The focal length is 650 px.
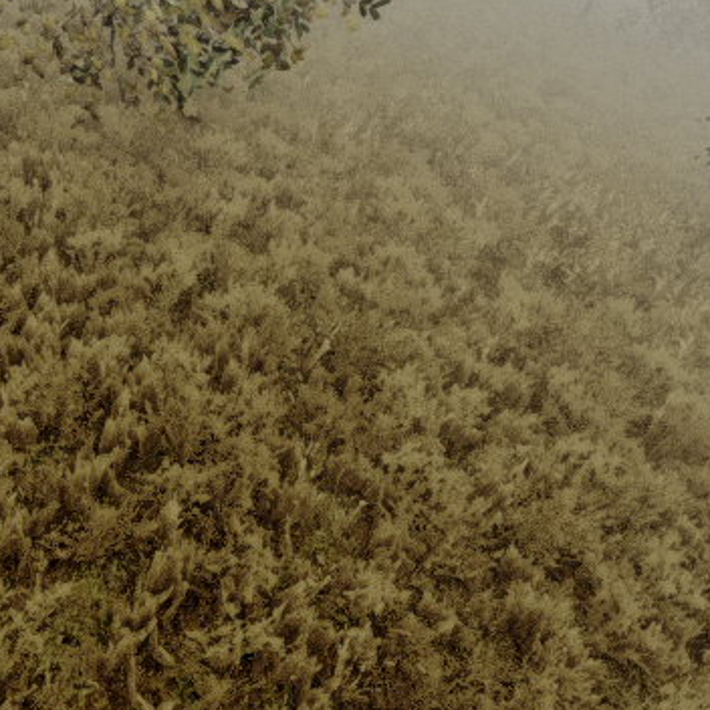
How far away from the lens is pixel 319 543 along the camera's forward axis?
14.9 feet

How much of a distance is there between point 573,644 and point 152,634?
101 inches

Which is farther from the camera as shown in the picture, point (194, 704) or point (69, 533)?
point (69, 533)

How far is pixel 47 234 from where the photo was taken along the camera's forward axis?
546 centimetres

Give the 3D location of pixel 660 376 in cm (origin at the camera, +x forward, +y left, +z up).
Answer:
(732, -306, -17)

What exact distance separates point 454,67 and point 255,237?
11.6 m

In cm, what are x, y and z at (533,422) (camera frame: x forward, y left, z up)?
(622, -154, -57)

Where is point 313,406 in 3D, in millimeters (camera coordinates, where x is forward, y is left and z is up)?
(5423, 375, -408)

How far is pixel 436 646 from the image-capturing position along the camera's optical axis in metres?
4.27

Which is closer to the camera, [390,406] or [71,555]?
[71,555]

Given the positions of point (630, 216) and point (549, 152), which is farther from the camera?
point (549, 152)

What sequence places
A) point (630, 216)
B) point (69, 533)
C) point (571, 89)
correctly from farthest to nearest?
point (571, 89)
point (630, 216)
point (69, 533)

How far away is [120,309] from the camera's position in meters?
4.86

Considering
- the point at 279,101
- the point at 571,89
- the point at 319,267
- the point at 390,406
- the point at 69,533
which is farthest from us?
the point at 571,89

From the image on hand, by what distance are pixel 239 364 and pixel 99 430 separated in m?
1.22

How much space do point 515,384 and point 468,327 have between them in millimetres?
862

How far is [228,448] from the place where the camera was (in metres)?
4.20

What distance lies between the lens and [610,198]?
11.0m

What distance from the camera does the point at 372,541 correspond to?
4513 millimetres

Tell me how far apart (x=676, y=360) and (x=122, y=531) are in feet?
19.0

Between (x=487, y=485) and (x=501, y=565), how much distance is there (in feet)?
1.95

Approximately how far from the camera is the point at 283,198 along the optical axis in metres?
8.01
